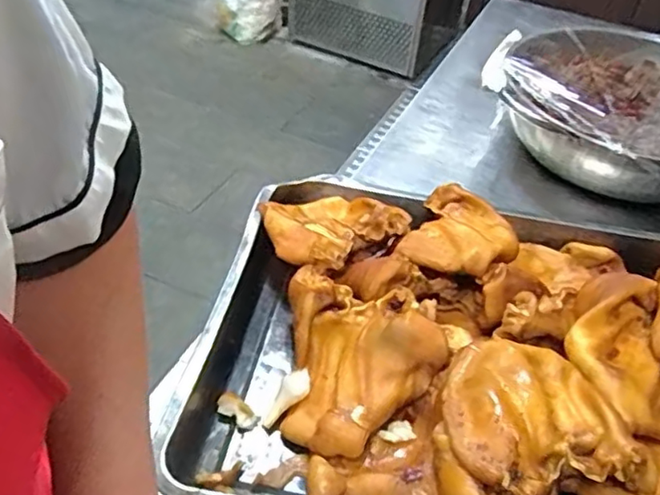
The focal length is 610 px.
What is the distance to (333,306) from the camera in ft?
1.768

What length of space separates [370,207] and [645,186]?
0.345 meters

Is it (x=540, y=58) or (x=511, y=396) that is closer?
(x=511, y=396)

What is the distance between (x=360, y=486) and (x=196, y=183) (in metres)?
1.940

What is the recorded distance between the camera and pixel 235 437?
489 millimetres

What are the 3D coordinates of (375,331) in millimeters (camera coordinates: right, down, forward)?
(40, 74, 526)

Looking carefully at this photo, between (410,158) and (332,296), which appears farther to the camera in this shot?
(410,158)

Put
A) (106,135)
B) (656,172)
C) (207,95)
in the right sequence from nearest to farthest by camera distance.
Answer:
(106,135) → (656,172) → (207,95)

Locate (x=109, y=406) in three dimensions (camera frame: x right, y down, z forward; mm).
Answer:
(-117, 85, 320)

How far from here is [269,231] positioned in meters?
0.621

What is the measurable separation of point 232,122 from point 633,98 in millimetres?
2027

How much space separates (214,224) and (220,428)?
1569mm

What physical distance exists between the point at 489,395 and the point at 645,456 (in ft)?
0.356

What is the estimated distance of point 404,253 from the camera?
1.936 feet

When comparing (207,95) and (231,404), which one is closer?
(231,404)

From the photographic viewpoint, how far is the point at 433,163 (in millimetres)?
840

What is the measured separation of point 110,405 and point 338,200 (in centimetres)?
41.1

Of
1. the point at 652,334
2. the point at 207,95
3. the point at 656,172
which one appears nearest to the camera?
the point at 652,334

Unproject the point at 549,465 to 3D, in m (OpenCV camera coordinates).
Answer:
(0.152, 0.151, 0.401)

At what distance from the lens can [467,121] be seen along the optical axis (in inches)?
36.92

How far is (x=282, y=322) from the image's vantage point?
0.590m

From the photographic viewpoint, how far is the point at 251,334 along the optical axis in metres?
0.580

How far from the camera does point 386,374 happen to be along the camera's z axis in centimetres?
48.9
